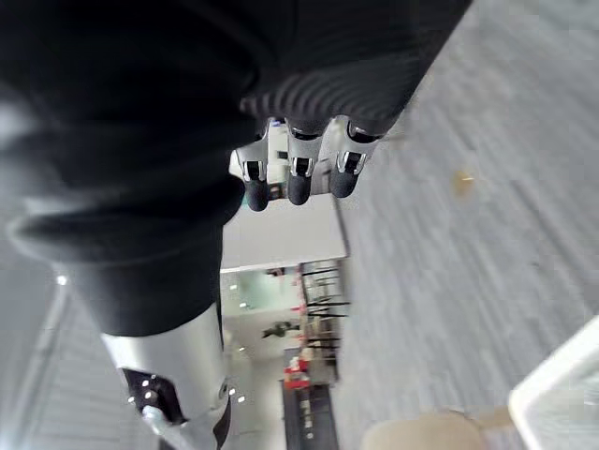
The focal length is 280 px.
* **camera proximity the black garment at pixel column 123, row 158 vs pixel column 533, row 219:** the black garment at pixel column 123, row 158
* **sensor-to-pixel column 150, row 341 distance:** 9.2 centimetres
* **viewer distance to pixel column 301, row 95:** 8.0 centimetres
* **pixel column 101, row 264 depth (from camera):** 6.7 centimetres
* **foreground pick, pixel column 250, row 96 vs pixel column 542, row 243:** pixel column 250, row 96
* **pixel column 521, row 307 range from camera:** 112.9 centimetres
